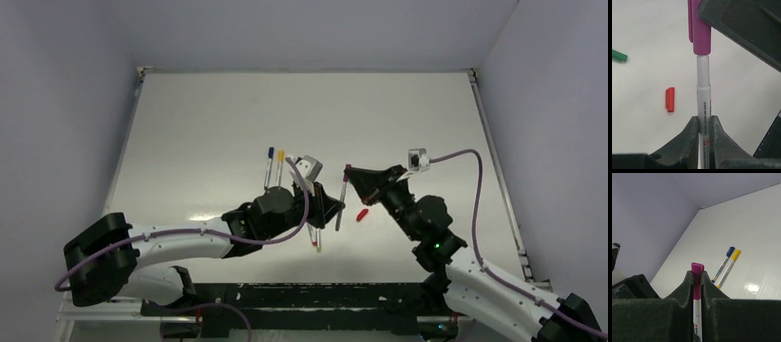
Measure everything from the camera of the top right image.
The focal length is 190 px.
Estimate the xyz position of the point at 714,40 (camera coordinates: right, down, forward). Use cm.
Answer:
(4.1, -10.1, 42.8)

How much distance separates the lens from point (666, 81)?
33.2 cm

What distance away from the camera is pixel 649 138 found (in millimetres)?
280

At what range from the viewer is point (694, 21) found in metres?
0.108

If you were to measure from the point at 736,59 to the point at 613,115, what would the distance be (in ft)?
0.934

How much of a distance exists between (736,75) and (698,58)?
311 mm

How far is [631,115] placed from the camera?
28.3cm

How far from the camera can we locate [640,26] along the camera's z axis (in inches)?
13.90

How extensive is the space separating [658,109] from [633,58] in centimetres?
9.5

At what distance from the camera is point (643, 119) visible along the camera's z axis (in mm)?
289

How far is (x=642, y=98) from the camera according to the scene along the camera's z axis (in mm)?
301

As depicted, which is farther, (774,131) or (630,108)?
(774,131)

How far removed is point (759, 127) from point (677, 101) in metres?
0.186

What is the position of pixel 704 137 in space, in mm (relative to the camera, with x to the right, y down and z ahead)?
(5, 36, 124)

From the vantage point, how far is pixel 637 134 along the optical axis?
10.85 inches

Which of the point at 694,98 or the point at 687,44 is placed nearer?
the point at 694,98

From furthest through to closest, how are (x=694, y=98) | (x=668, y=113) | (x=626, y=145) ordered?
(x=694, y=98) > (x=668, y=113) > (x=626, y=145)

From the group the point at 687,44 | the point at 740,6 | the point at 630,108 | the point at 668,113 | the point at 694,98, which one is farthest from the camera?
the point at 687,44

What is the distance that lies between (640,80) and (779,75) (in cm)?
36.5

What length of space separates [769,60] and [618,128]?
231 millimetres

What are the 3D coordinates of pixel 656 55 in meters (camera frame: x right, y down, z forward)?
(-0.070, -0.052, 0.345)

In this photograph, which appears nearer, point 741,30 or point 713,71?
point 741,30

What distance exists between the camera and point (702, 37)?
0.364ft
